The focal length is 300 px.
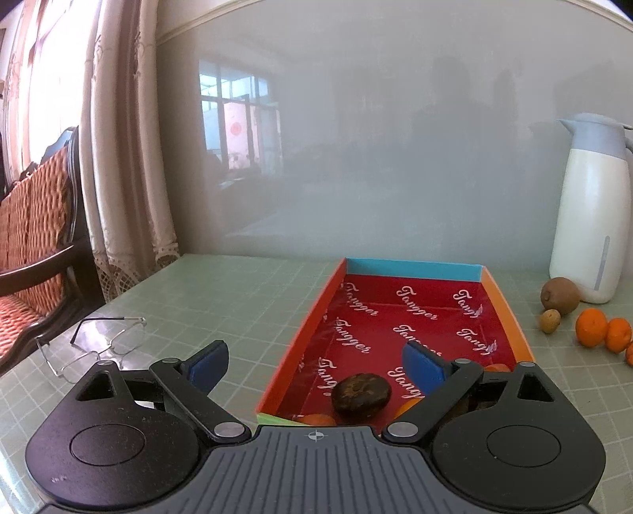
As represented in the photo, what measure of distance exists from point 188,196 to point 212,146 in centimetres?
12.7

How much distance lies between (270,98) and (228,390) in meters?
0.470

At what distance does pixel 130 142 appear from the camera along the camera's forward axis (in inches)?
19.53

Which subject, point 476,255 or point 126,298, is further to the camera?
point 476,255

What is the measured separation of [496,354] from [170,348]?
322 millimetres

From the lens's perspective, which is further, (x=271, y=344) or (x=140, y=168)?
(x=140, y=168)

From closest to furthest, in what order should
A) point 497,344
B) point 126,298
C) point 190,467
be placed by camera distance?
point 190,467
point 497,344
point 126,298

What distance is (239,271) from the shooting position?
474 millimetres

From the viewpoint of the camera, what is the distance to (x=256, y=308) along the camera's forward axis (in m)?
0.357

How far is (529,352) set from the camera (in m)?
0.157

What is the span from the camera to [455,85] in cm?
35.3

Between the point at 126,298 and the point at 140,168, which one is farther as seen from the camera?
the point at 140,168

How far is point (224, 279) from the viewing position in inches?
17.53

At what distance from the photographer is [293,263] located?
0.487m

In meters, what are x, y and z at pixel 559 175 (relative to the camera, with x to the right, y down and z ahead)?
(0.394, -0.159, 0.340)

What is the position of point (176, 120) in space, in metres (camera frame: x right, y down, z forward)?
(-0.303, -0.332, 0.531)

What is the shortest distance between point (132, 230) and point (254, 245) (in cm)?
27.9

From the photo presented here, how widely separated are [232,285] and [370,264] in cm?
20.6

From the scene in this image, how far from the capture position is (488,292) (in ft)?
0.877

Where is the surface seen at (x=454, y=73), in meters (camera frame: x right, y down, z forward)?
(0.215, -0.311, 0.345)

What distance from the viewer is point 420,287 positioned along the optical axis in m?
0.326

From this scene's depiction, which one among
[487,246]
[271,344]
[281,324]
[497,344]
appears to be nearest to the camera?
[497,344]

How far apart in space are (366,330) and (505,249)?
0.306 m
